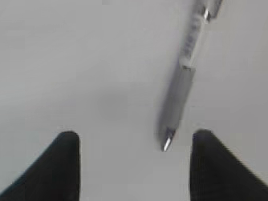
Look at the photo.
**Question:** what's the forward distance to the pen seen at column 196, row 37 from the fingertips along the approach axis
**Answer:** about 0.129m

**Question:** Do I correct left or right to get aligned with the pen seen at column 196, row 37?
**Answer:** right

